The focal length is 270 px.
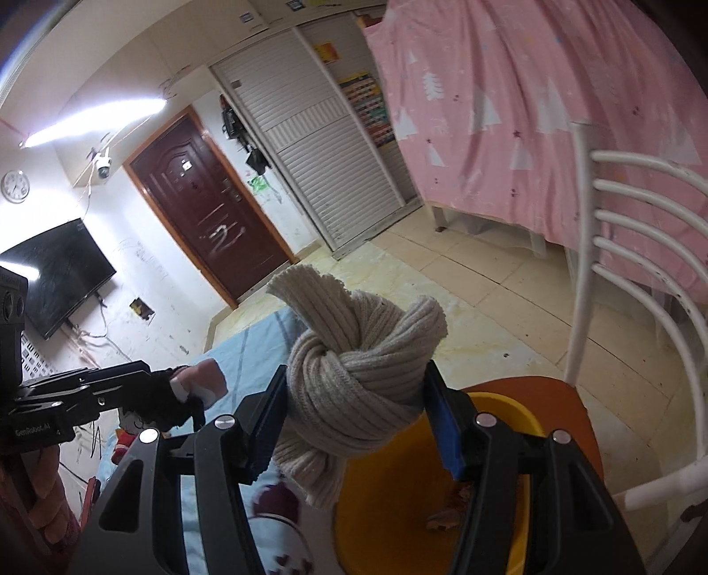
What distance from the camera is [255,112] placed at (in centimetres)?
155.0

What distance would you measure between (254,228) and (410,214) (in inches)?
60.04

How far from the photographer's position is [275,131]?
1673 mm

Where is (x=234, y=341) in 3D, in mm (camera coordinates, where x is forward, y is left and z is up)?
(378, 182, -60)

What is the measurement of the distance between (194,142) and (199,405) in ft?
9.215

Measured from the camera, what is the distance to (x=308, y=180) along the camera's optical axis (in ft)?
6.317

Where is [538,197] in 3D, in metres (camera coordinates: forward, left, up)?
(0.864, -0.745, 0.424)

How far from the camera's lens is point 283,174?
6.022 ft

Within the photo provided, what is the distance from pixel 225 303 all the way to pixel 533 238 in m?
2.816

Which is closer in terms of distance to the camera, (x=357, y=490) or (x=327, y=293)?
(x=327, y=293)

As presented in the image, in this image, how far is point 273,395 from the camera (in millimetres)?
95

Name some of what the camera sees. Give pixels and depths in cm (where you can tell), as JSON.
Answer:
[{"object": "knotted beige knit rag", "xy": [354, 362], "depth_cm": 10.1}, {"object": "bin", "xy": [501, 412]}]

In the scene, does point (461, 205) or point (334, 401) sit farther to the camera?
point (461, 205)

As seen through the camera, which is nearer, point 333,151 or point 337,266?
point 333,151

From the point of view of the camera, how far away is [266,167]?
6.356 ft

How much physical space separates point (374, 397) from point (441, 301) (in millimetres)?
1320

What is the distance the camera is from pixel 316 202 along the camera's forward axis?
2.026m

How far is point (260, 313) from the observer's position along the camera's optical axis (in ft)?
7.570
